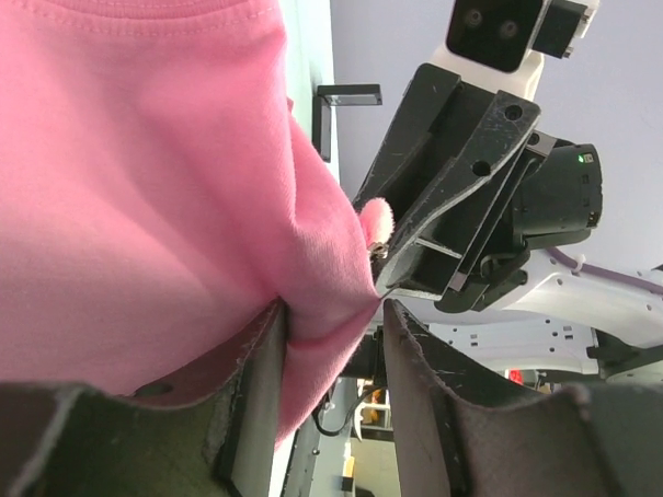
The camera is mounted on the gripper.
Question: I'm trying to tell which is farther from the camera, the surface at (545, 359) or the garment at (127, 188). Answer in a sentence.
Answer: Comparing how far the surface at (545, 359) and the garment at (127, 188) are from the camera, the farther is the surface at (545, 359).

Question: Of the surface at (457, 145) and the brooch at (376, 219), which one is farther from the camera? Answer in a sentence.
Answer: Comparing the brooch at (376, 219) with the surface at (457, 145), the object at greater depth is the surface at (457, 145).

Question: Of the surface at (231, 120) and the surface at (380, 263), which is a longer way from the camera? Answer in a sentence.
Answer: Of the surface at (231, 120) and the surface at (380, 263), the more distant from the viewpoint is the surface at (380, 263).

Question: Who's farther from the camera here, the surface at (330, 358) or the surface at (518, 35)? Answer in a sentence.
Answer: Of the surface at (330, 358) and the surface at (518, 35), the one farther from the camera is the surface at (518, 35).

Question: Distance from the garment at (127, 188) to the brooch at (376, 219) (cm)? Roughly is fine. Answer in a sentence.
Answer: The brooch at (376, 219) and the garment at (127, 188) sit about 8 cm from each other.

